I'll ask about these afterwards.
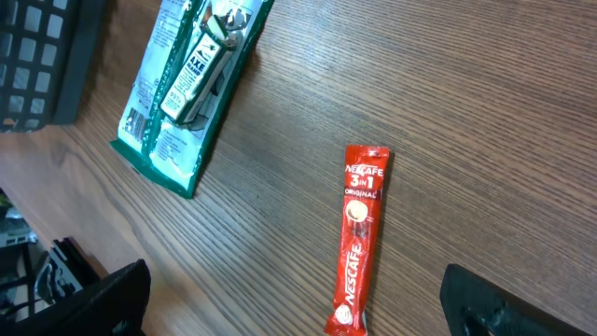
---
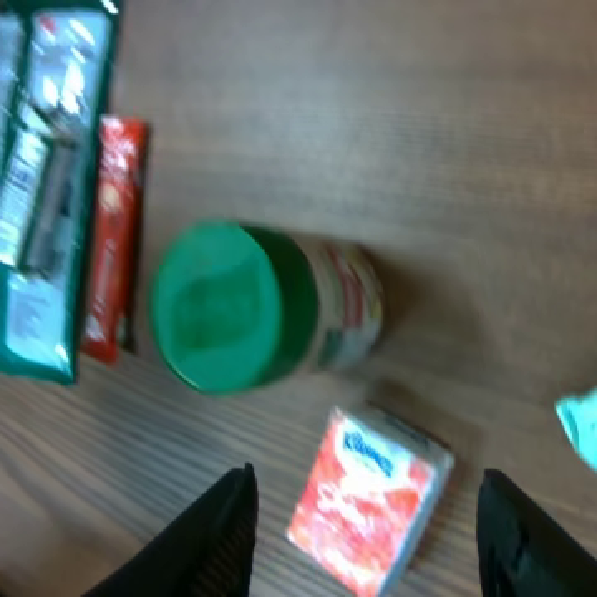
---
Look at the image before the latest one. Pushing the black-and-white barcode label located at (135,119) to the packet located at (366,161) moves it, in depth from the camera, closer
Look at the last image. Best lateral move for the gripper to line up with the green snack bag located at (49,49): left.
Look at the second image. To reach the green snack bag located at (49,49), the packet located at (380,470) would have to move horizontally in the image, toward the left.
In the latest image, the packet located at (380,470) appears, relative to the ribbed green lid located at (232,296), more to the right.
